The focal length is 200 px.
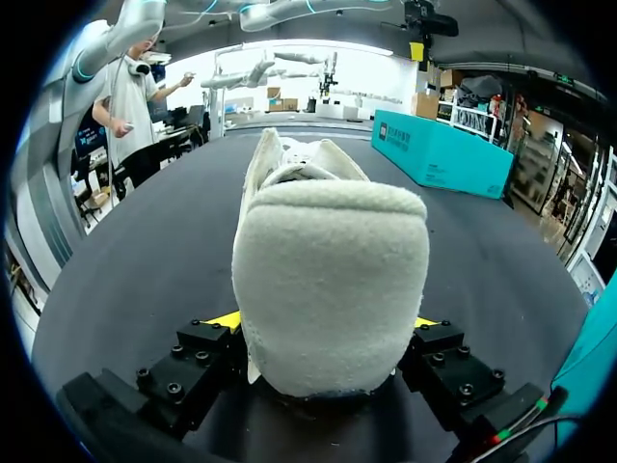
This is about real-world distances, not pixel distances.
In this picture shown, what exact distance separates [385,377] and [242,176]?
38.4 cm

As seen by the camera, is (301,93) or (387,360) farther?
(301,93)

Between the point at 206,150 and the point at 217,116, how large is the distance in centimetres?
155.2

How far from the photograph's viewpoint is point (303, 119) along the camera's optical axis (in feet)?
4.686

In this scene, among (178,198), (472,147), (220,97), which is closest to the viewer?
(178,198)

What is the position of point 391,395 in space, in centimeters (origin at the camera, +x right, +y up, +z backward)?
(4.4, -9.9, -9.3)

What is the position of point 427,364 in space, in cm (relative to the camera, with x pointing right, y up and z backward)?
(4.0, -4.8, -5.8)

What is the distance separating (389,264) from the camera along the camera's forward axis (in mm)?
55

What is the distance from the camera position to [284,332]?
6.0cm

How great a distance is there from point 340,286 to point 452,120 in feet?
14.062

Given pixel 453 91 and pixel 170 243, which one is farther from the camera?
pixel 453 91

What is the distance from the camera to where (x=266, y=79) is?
5.089 feet

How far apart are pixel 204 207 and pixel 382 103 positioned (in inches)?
164.99

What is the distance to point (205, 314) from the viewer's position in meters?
0.131

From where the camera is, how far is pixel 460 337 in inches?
2.55

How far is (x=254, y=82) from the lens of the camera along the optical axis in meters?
1.256

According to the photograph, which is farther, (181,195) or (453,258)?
(181,195)

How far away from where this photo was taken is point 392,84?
3.160 meters

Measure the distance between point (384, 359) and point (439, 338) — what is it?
2.7cm

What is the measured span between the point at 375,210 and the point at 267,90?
4593 mm

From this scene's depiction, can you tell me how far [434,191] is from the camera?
1.185 feet

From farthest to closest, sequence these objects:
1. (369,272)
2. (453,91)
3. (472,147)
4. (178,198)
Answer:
(453,91), (472,147), (178,198), (369,272)

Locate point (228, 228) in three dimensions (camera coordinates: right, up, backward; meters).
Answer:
(-0.109, 0.011, -0.220)
